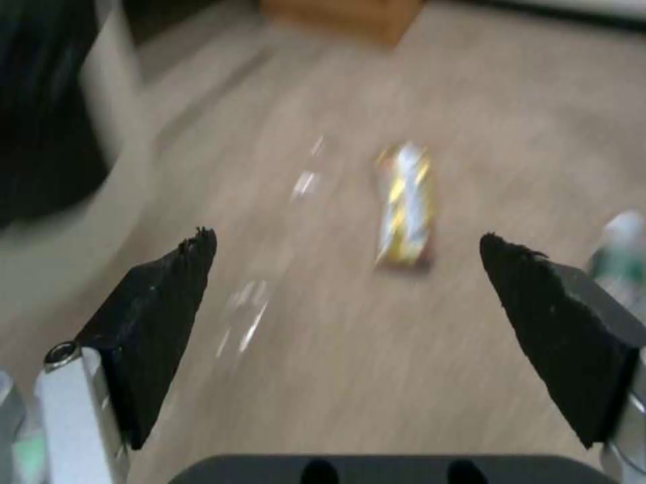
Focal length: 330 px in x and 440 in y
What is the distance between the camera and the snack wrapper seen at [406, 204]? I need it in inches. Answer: 19.7 inches
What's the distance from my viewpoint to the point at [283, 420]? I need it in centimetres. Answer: 33.2 centimetres
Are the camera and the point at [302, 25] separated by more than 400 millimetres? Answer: Yes
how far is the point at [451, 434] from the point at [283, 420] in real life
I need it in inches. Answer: 6.6 inches
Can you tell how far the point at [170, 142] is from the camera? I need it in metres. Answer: 0.584 metres
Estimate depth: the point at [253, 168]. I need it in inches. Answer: 21.4 inches
